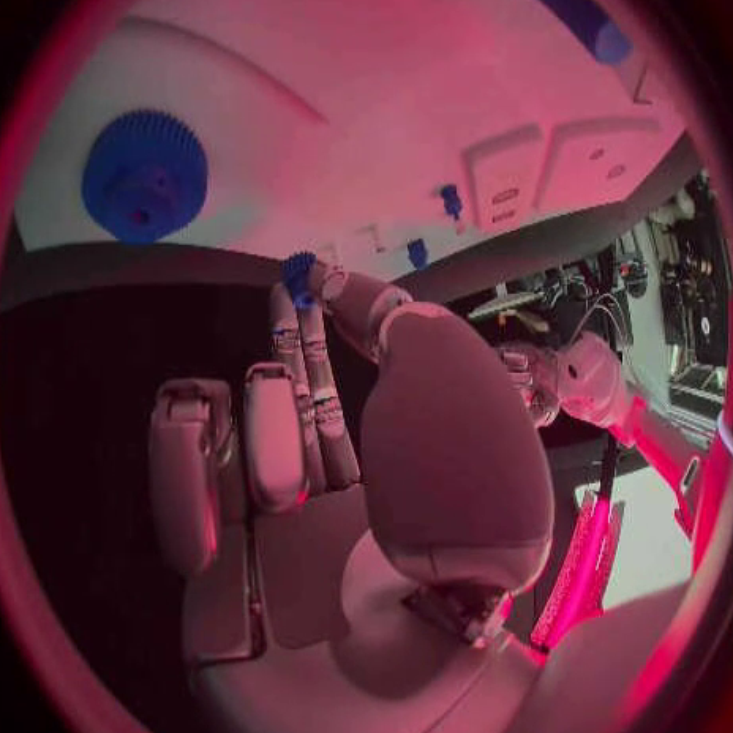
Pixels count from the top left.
**Not the pixel distance, the real one: how far is the spot at pixel (269, 275) from the spot at pixel (386, 138)?**
16.2cm.

**Not the pixel distance, the real one: how far is the spot at pixel (335, 139) from the spot at pixel (402, 196)?**
7.0cm.

**Not the pixel distance, the real one: how far is the spot at pixel (237, 212) from the spot at pixel (319, 165)?**
5.6cm.

**Could you figure out which of the spot at pixel (237, 212) and the spot at pixel (335, 139) is farther away?**
The spot at pixel (237, 212).

**30cm — is the spot at pixel (269, 275) closer than that to the camera?**
Yep.

**Tell me: the spot at pixel (432, 218) or the spot at pixel (386, 138), which is nearer the camera?**
The spot at pixel (386, 138).

